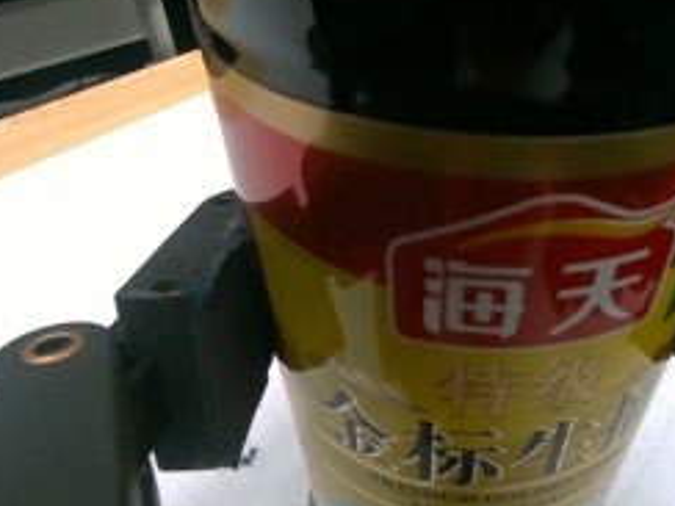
In this photo, of point (366,452) and point (524,308), the one closer to the camera is point (524,308).
The distance separating point (26,153) and point (9,382) is roughly 32 centimeters.
Point (145,391) and point (524,308) are 4 centimeters apart.
From the viewpoint of this photo, point (26,153) is 35 centimeters away.
